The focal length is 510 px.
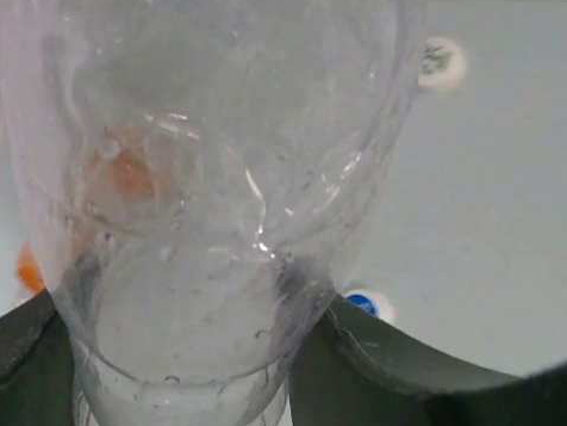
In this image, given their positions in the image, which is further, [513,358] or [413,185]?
[413,185]

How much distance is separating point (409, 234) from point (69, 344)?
243mm

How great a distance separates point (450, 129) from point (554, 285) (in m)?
0.10

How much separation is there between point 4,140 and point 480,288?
564mm

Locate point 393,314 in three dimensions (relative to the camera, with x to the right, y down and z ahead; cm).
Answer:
(6.3, 5.9, 31.3)

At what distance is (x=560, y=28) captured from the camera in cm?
28.3

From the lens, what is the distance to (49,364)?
0.09 m

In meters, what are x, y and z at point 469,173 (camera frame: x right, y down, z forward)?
(0.100, -0.022, 0.299)

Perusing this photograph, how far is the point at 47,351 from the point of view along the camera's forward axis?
83mm

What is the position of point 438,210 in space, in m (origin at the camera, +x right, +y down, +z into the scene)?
(0.086, -0.001, 0.306)

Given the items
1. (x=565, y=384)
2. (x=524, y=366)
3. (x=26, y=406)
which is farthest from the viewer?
(x=524, y=366)

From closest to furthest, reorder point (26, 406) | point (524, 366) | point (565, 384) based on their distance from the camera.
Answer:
point (565, 384)
point (26, 406)
point (524, 366)

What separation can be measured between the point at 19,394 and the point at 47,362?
0.01 meters

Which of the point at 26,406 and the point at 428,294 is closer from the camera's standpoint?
the point at 26,406

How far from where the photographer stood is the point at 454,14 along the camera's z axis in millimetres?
312

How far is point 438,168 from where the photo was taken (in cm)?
30.8

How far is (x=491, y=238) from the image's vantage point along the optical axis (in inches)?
11.44

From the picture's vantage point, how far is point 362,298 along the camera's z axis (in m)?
0.32

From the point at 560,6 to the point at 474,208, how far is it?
0.363 feet

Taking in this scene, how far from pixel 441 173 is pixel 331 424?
0.772 feet

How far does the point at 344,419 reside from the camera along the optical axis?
0.09m

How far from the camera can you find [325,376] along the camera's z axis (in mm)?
97

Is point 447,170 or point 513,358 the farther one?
point 447,170
